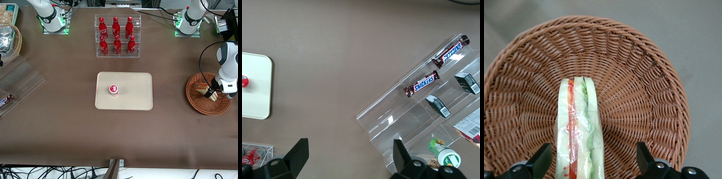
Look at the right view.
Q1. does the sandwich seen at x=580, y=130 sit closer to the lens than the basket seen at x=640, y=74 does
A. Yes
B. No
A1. A

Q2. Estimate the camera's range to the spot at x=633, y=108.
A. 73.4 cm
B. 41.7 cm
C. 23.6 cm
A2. C

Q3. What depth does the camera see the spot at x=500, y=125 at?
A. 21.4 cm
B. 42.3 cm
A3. A

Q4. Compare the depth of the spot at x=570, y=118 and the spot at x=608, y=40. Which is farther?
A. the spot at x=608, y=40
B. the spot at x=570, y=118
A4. A

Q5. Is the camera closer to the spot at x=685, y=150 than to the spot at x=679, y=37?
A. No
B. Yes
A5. B

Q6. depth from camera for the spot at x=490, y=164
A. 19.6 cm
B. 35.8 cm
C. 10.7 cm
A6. A

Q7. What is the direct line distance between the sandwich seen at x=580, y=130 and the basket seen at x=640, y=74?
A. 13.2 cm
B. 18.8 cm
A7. A

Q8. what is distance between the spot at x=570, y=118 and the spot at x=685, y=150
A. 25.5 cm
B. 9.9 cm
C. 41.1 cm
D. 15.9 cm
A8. D

